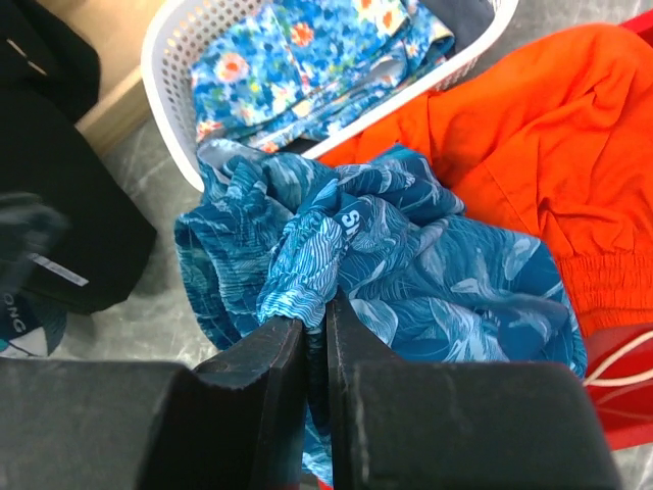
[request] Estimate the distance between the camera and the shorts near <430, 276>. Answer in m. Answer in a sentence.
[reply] It's 0.189 metres away.
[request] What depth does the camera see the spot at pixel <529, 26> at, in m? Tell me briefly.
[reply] Looks like 0.399 metres.
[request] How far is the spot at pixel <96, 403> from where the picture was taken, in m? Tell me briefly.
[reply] About 0.032 metres from the camera.
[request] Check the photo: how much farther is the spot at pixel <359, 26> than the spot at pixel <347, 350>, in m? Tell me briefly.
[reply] Roughly 0.324 metres farther from the camera.
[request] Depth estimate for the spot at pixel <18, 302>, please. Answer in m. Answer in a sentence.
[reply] The depth is 0.462 metres.
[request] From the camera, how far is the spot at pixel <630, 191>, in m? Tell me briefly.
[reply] Roughly 0.345 metres from the viewpoint.
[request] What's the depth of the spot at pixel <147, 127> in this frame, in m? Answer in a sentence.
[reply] It's roughly 0.531 metres from the lens.
